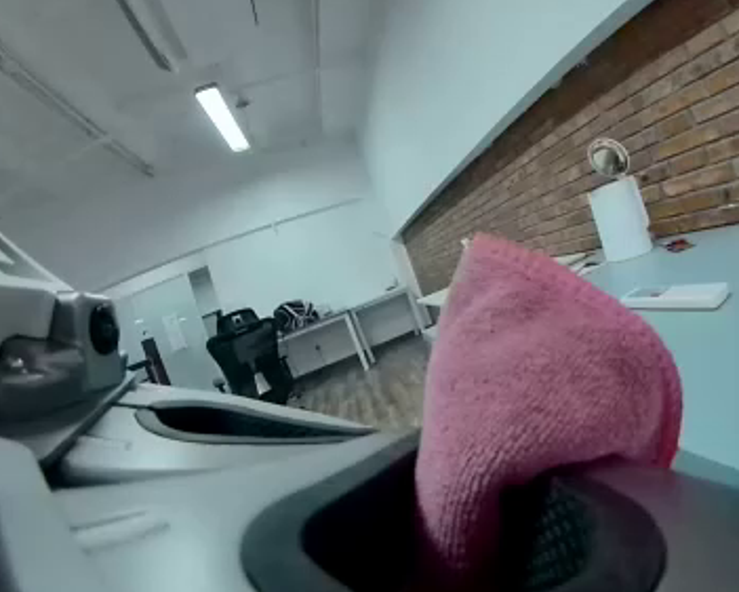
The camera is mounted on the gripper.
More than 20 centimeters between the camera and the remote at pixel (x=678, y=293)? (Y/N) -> Y
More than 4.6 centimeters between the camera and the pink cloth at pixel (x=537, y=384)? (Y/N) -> Y
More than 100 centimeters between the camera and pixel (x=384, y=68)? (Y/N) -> Y
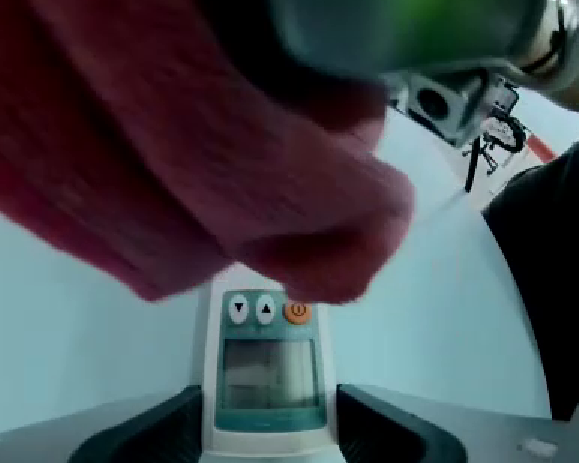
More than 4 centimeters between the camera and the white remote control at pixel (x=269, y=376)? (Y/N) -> Y
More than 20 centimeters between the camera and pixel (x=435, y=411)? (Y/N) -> N
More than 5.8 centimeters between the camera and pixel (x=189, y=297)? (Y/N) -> Y
